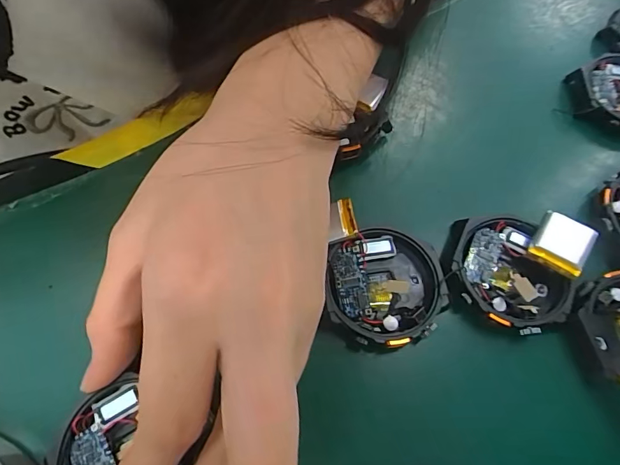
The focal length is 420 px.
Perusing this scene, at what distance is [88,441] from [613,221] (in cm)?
22.8

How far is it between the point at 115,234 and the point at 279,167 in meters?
0.061

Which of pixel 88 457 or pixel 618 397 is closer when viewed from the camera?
pixel 88 457

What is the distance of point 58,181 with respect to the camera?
0.609ft

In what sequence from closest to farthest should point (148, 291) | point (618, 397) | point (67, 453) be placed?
point (148, 291), point (67, 453), point (618, 397)

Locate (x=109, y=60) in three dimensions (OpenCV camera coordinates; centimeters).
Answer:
(-8.6, -7.4, 17.7)

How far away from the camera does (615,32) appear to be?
0.247 metres

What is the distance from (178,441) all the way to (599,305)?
0.553 feet

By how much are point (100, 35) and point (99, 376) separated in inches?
5.24

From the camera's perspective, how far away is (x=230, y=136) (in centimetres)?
13.4

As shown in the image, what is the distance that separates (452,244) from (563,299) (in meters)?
0.047

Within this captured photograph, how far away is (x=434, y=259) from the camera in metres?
0.177

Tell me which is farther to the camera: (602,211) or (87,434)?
(602,211)

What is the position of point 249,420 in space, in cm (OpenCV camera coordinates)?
(-1.5, 4.5, 10.0)

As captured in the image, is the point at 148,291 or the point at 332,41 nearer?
the point at 148,291

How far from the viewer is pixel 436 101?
0.341 metres

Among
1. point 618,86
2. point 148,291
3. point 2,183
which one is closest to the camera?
point 148,291

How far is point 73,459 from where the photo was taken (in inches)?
5.40

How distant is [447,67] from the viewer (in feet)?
1.103

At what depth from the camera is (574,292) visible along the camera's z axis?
6.82 inches

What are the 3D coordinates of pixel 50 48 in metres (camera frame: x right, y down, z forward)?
(-0.101, -0.072, 0.159)

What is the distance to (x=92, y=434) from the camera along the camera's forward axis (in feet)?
0.460

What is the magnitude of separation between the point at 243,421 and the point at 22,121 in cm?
19.9
